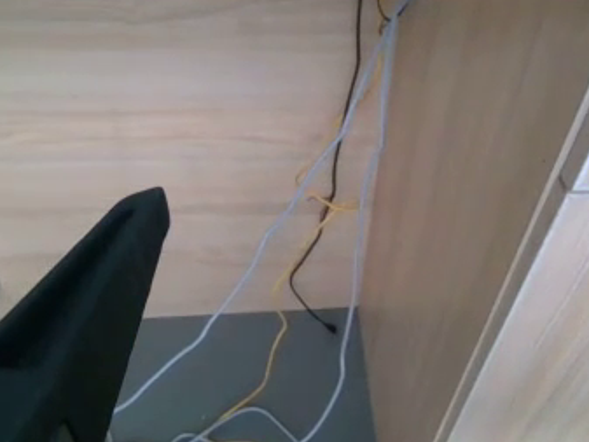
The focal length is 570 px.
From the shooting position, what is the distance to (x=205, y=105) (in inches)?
33.39

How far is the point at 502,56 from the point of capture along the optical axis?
43.5cm

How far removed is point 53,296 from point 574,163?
1.091 ft

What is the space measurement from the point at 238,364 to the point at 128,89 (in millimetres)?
562

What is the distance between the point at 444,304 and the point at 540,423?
6.35 inches

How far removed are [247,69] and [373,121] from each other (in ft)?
0.659

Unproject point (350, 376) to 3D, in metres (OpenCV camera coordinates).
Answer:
(0.105, 0.302, 1.107)

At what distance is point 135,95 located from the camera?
2.738ft

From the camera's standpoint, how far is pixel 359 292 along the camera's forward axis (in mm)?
1165

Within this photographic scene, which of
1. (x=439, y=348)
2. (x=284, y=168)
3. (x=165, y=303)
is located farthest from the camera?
(x=165, y=303)

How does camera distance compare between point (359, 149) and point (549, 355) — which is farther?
point (359, 149)

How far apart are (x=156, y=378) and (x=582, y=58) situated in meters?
0.988

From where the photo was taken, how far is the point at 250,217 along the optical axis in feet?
3.326

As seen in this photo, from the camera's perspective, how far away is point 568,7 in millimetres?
335

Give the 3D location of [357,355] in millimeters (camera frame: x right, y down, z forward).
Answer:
(122, 268, 1134)

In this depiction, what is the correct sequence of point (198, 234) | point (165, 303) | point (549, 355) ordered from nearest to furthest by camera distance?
1. point (549, 355)
2. point (198, 234)
3. point (165, 303)

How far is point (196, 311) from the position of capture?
1.208m

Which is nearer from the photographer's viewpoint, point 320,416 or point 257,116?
point 257,116

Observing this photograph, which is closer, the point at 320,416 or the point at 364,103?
the point at 364,103

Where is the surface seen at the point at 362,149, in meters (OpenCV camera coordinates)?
(0.105, -0.111, 0.907)

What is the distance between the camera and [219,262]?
109.8cm

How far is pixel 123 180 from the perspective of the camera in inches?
37.38

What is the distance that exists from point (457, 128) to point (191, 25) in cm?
39.7
